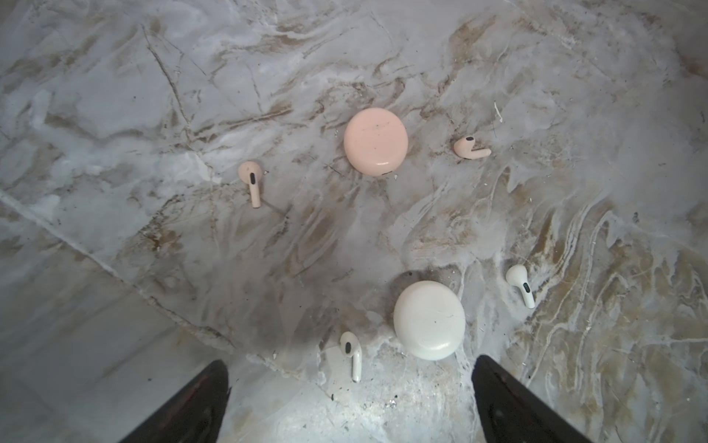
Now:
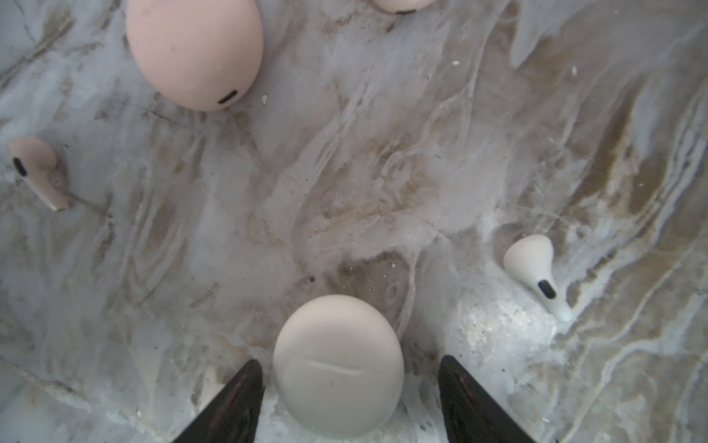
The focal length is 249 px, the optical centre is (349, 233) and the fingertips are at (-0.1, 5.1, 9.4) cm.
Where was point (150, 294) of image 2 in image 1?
[305, 270]
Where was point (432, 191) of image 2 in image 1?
[474, 238]
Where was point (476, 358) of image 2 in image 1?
[492, 326]
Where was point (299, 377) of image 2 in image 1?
[420, 316]
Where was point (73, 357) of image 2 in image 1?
[229, 309]
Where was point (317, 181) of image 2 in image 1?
[418, 222]
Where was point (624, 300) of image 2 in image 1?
[553, 302]
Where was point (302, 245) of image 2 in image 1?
[407, 254]
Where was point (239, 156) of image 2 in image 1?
[378, 201]
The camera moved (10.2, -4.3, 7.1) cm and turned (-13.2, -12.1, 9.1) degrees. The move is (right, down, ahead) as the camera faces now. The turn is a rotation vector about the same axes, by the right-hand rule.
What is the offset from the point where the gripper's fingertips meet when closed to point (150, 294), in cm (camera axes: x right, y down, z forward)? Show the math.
In image 1: (305, 270)
Lens distortion: small
Corrected for the turn = (305, 270) rotated by (13.2, 12.1, -9.1) degrees = (360, 214)
Shift in x = 360 - 150 = 210 px
Pixels from centre = 360 - 349 = 11 px
Depth = (focal length × move right - pixels from centre × move ahead) / shift = (249 × 10.2 - 11 × 7.1) / 210 = (2539.8 - 78.1) / 210 = 2461.7 / 210 = 11.7 cm
Right of the camera ≈ -9.4 cm
Down from the camera ≈ 2.6 cm
From the fingertips = (right, down, depth) - fingertips = (-9.4, 2.6, 11.7) - (-0.1, 5.1, 9.4) = (-9.3, -2.5, 2.3) cm
Is that point where the fingertips would close? no
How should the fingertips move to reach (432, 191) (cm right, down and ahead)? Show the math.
In image 1: (474, 238)
Lens distortion: small
Corrected for the turn = (474, 238) rotated by (13.2, 12.1, -9.1) degrees = (549, 148)
Shift in x = 549 - 432 = 117 px
Pixels from centre = 549 - 349 = 200 px
Depth = (focal length × move right - pixels from centre × move ahead) / shift = (249 × 10.2 - 200 × 7.1) / 117 = (2539.8 - 1420) / 117 = 1119.8 / 117 = 9.6 cm
Right of the camera = (x - centre x) × depth / focal length = (432 - 349) × 9.6 / 249 = 3.2 cm
Down from the camera = (y - centre y) × depth / focal length = (191 - 233) × 9.6 / 249 = -1.6 cm
From the fingertips = (right, down, depth) - fingertips = (3.2, -1.6, 9.6) - (-0.1, 5.1, 9.4) = (3.3, -6.7, 0.2) cm
Is that point where the fingertips would close? no
